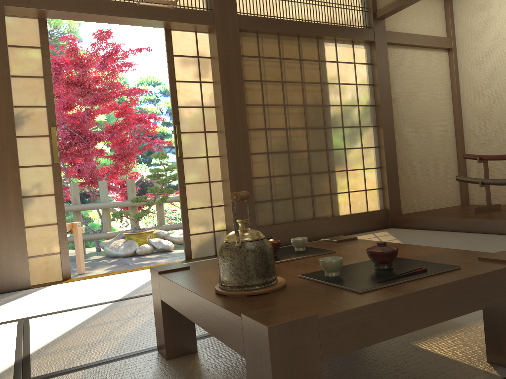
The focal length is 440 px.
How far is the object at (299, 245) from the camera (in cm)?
192.9
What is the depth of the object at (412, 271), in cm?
127.4
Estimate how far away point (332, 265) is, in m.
1.353
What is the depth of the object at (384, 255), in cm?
141.1
